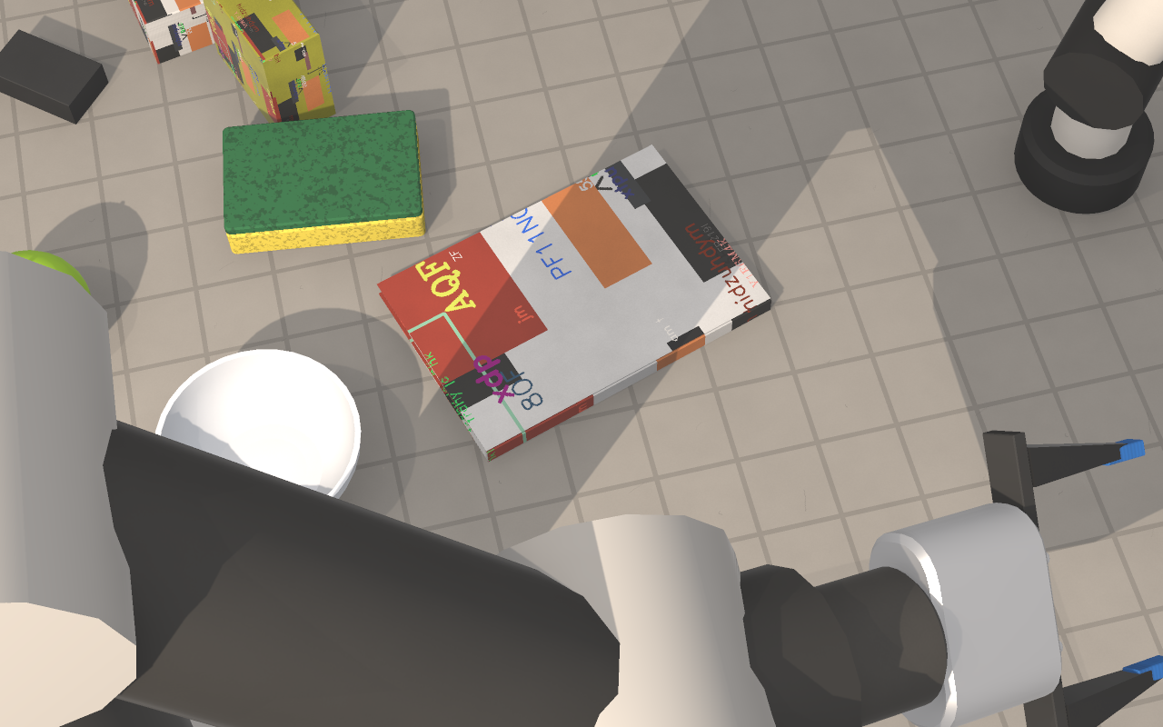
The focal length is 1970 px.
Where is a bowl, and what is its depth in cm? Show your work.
Pixel: (270, 417)
Opposite edges: (187, 379), (359, 441)
Size in pixels = sqrt((359 - 187)^2 + (441 - 379)^2) = 183 px
Physical size: about 9.5 cm
Depth = focal length * physical size / size in pixels = 1970 * 9.5 / 183 = 102.3 cm
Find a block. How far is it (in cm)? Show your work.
Pixel: (50, 76)
Opposite edges: (37, 107), (62, 48)
Size in pixels = sqrt((62 - 37)^2 + (107 - 48)^2) = 64 px
Physical size: about 3.8 cm
Depth = focal length * physical size / size in pixels = 1970 * 3.8 / 64 = 117.0 cm
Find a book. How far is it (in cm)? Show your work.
Pixel: (571, 301)
Opposite edges: (431, 373), (711, 222)
Size in pixels = sqrt((711 - 431)^2 + (373 - 222)^2) = 318 px
Physical size: about 17.8 cm
Depth = focal length * physical size / size in pixels = 1970 * 17.8 / 318 = 110.3 cm
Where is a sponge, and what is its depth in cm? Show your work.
Pixel: (323, 182)
Opposite edges: (224, 191), (421, 172)
Size in pixels = sqrt((421 - 224)^2 + (191 - 172)^2) = 198 px
Physical size: about 10.9 cm
Depth = focal length * physical size / size in pixels = 1970 * 10.9 / 198 = 108.4 cm
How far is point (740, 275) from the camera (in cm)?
107.0
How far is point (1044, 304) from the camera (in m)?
1.070
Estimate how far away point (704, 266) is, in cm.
107.3
